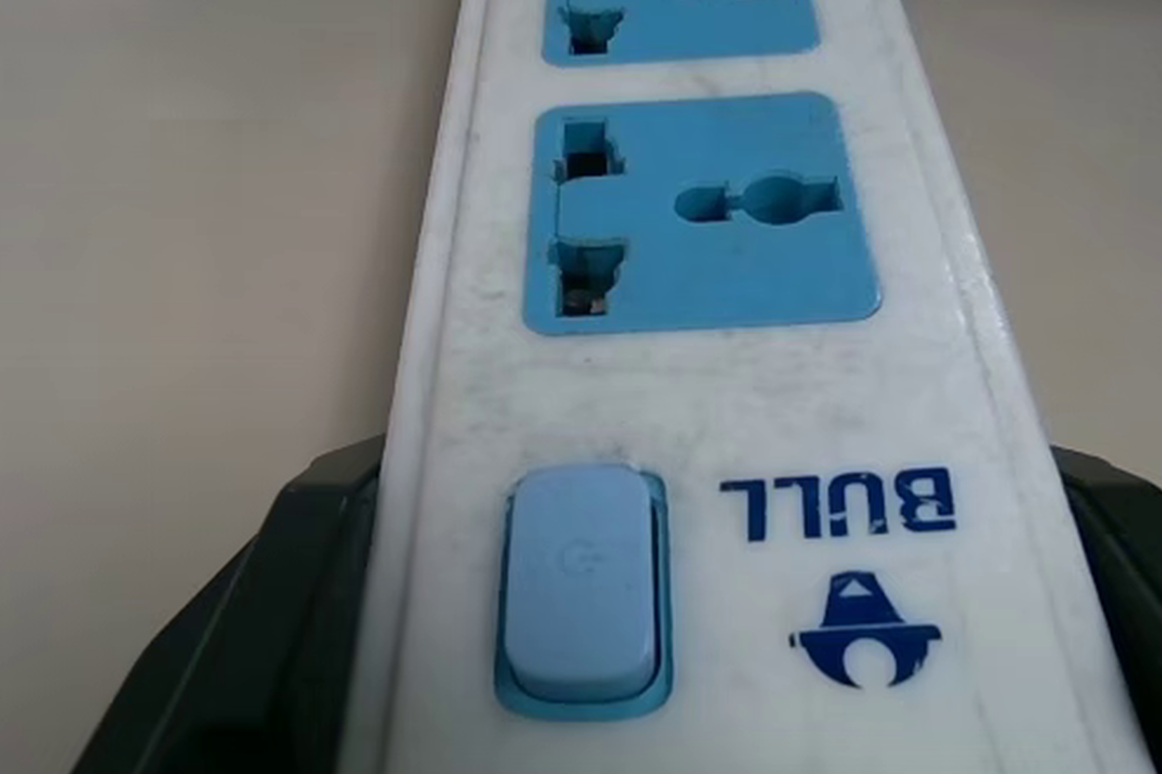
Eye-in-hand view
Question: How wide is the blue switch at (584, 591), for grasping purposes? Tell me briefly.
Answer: Around 1.2 cm across.

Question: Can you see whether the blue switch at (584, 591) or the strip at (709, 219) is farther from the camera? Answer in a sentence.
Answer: The strip sits farther back.

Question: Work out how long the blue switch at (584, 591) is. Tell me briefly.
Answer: 1.9 cm, roughly.

